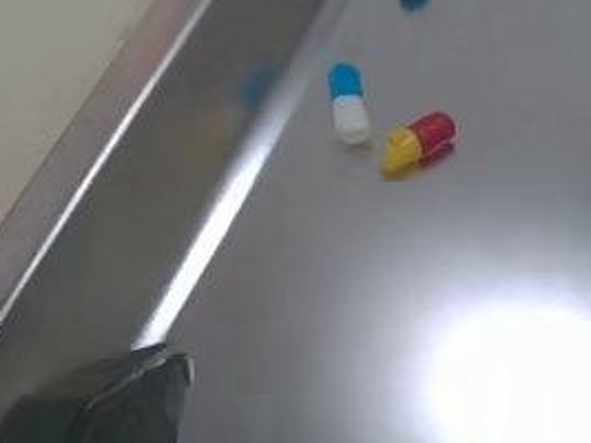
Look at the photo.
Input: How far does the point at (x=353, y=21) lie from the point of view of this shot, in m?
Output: That's 0.215 m.
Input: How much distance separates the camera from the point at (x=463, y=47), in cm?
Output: Approximately 20.7 cm.
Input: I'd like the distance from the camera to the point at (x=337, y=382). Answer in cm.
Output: Close to 17.2 cm.
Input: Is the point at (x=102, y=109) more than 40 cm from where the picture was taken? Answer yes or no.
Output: No.
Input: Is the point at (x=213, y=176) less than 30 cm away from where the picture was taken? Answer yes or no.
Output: Yes.
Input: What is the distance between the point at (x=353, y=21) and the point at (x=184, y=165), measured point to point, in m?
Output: About 0.060 m apart.
